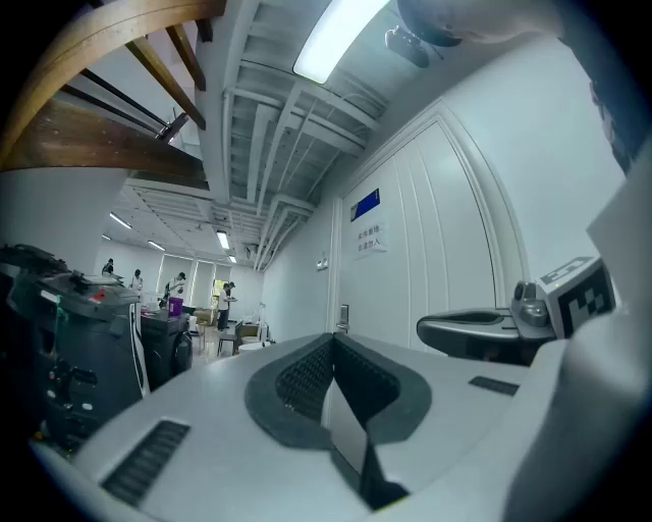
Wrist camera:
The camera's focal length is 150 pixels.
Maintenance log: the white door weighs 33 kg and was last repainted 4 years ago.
> Estimate depth: the spot at pixel column 413, row 146. Answer in metres. No need to be exact.
0.7 metres.
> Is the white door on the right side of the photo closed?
Yes, it's closed.
> If you measured from the camera, would the spot at pixel column 339, row 244 or the lock plate at pixel column 342, row 316 be closer?
The lock plate at pixel column 342, row 316.
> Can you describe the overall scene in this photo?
A wide, fisheye view shows an indoor workspace with white walls, exposed ceiling pipes and long bright lights. A pale device with a dark, angular opening fills the foreground, with a closed white door behind it on the right. Dark equipment stands on the left, and a few people are visible at the far end of the room.
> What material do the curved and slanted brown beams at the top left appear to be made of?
Wood
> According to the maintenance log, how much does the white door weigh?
The white door weighs 33 kg.
